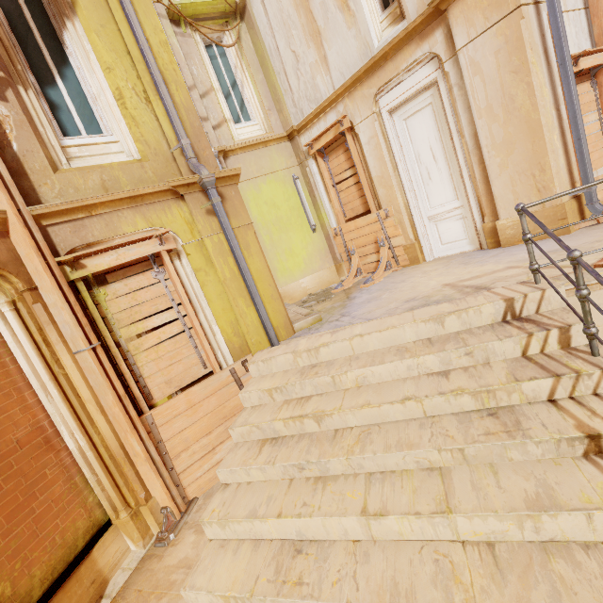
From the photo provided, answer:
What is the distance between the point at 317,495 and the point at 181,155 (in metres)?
5.20

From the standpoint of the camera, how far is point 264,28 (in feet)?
27.8

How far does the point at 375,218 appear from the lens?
26.6ft

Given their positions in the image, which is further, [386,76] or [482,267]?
[386,76]

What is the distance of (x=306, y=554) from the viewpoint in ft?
8.82

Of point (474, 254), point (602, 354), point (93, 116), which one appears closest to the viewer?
point (602, 354)

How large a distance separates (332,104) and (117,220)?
6181 mm

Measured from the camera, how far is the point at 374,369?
3.67 m

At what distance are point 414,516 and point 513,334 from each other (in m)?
2.08

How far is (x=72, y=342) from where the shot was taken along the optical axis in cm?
386

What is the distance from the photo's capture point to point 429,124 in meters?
6.62

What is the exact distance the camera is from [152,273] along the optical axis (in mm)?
4730

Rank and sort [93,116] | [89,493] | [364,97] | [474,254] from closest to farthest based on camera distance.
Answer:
[89,493] < [93,116] < [474,254] < [364,97]

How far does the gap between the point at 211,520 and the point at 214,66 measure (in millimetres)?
10954

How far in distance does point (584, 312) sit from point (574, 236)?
3583 mm

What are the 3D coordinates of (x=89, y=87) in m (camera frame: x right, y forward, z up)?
(-3.29, 4.68, 3.32)

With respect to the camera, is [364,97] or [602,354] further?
[364,97]

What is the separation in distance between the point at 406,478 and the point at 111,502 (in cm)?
389

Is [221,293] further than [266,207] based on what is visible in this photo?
No

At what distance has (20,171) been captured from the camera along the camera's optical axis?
12.9 feet

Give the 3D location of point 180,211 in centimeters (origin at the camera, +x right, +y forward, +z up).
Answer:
(-195, 487, 145)

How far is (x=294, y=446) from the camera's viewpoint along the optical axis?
3490 millimetres

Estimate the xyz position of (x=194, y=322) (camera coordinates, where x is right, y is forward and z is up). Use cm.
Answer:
(-173, 488, -34)
